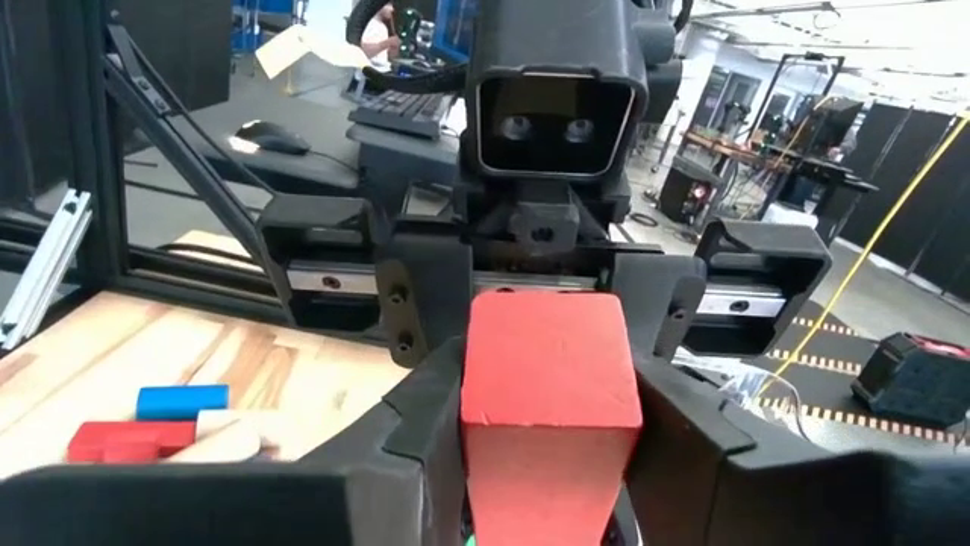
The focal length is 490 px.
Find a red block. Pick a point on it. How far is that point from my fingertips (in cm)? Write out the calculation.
Where the fingertips would meet: at (543, 357), depth ≈ 10.9 cm
Red block: at (550, 401), depth ≈ 8.1 cm
Forward = object depth − fingertip depth = 8.1 − 10.9 = -2.8 cm
Right of the fingertips ≈ -0.2 cm
Down from the fingertips ≈ 0.3 cm
Straight-line distance = √(forward² + right² + down²) = √((-2.8)² + (-0.2)² + 0.3²) = 2.8 cm
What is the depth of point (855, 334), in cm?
342.7
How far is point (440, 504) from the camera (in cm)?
7.4
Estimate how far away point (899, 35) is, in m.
4.28
